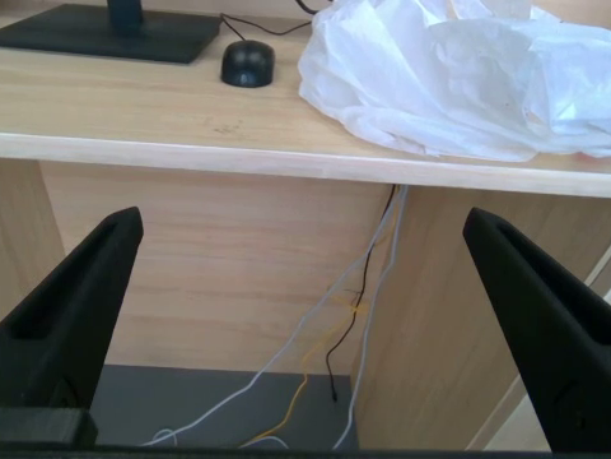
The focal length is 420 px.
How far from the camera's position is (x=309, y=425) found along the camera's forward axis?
1029 millimetres

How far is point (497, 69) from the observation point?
9.53 inches

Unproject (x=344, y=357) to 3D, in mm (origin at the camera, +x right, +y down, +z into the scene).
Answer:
(99, 340, 1092)

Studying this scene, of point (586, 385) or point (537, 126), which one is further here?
point (537, 126)

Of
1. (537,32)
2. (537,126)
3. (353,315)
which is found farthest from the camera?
(353,315)

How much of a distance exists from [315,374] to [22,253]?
76.7cm

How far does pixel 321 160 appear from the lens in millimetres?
306

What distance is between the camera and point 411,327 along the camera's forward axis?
2.480 feet

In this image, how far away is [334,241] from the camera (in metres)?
0.879

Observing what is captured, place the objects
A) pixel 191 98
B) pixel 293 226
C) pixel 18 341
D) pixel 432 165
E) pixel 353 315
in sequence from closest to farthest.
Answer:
pixel 18 341 → pixel 432 165 → pixel 191 98 → pixel 293 226 → pixel 353 315

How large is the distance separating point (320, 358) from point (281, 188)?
0.520 meters

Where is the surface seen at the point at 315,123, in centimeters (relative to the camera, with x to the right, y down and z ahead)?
(0.7, -8.8, 34.5)

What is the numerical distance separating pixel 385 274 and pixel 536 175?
58.7cm

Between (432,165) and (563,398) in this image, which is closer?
(563,398)

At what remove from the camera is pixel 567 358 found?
0.289ft

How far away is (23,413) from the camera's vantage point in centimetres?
5.7

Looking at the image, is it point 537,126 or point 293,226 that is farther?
point 293,226

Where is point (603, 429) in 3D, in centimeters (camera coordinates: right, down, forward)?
(5.4, 3.6, 7.8)

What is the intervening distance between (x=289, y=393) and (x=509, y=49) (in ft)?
3.308

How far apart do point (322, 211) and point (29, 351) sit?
0.770m

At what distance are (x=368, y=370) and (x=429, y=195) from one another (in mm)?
490

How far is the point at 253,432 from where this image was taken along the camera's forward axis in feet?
3.274

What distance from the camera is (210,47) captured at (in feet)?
1.583
